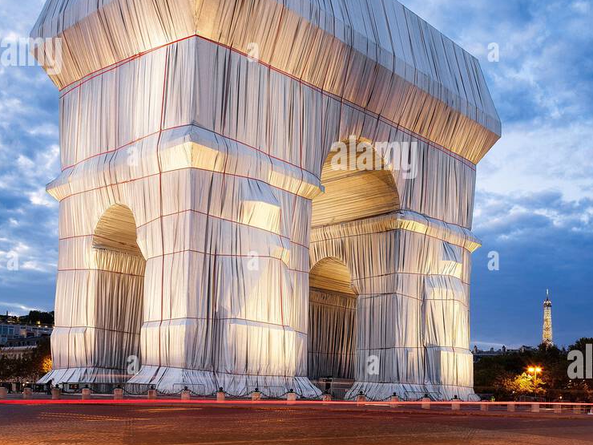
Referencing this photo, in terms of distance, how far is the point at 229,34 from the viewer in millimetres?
29550

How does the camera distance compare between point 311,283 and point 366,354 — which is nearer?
point 366,354

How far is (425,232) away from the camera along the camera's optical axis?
129ft

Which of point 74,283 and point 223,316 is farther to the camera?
point 74,283

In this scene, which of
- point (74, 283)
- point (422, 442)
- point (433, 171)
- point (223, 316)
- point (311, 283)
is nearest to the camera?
point (422, 442)

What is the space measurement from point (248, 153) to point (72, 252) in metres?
9.26

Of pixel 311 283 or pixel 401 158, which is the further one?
pixel 311 283

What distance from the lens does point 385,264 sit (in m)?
39.2

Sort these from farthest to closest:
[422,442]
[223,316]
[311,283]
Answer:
1. [311,283]
2. [223,316]
3. [422,442]

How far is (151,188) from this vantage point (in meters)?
29.5

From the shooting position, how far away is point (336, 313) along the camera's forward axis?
174 ft

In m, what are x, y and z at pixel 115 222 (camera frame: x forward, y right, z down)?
(33.50, -7.41, -0.02)

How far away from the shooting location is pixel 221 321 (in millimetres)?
28234

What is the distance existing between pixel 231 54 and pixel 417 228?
1395 centimetres

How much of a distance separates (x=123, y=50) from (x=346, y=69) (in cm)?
939

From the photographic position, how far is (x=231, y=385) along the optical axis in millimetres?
27717

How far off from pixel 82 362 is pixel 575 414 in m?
23.0

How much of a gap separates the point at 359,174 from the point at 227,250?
13.0 m

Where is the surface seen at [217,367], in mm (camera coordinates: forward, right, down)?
(27904, -2696, 5001)

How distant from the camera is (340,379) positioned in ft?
166

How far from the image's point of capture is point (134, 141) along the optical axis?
30.7 m

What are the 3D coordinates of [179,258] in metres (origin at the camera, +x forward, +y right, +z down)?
(28.14, -4.06, 1.24)

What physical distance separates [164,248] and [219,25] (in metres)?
8.33
